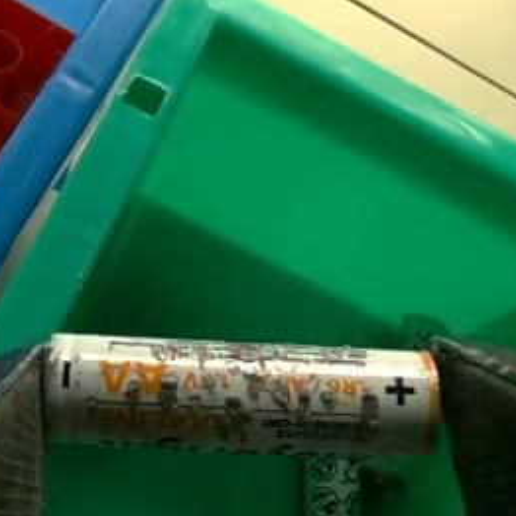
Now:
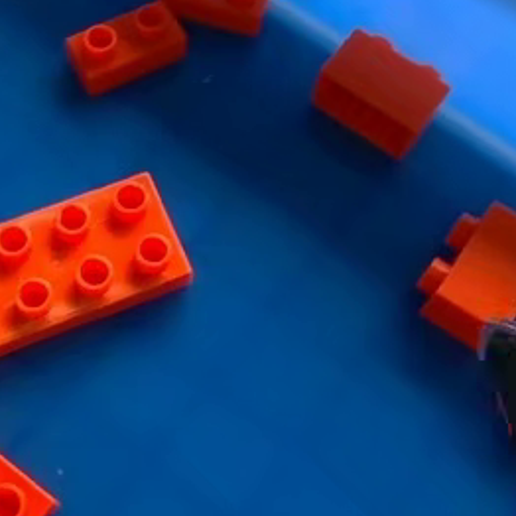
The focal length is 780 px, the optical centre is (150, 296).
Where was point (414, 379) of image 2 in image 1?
out of view
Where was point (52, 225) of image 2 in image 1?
out of view
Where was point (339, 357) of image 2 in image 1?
out of view
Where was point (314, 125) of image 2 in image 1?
out of view
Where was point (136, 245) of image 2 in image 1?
out of view
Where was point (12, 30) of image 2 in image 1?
out of view
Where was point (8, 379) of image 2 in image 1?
out of view
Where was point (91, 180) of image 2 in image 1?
out of view
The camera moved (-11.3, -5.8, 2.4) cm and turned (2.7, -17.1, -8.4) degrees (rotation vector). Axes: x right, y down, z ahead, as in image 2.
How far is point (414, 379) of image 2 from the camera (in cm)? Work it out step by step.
Same point in image 1: out of view, so can't triangulate
Depth ≈ 18.8 cm
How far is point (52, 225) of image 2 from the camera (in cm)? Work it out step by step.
Same point in image 1: out of view, so can't triangulate
Depth ≈ 19.2 cm
